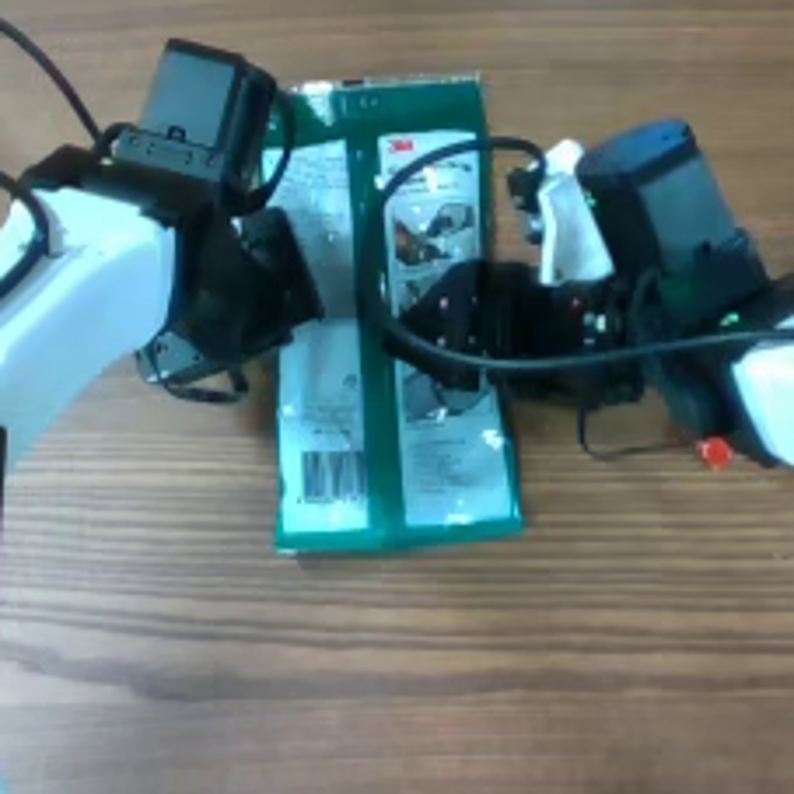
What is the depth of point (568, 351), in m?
0.810
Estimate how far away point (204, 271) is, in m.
0.677
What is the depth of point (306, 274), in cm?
83.2
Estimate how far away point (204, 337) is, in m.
0.800
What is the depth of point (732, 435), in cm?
71.2
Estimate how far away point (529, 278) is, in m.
0.819
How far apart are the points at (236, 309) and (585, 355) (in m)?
0.176
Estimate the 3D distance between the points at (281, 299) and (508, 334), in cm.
12.1
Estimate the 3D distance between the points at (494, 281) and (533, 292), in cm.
2.1
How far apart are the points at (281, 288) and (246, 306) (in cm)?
3.5
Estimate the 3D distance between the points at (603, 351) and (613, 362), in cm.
0.7
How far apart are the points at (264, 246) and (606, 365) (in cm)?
19.0
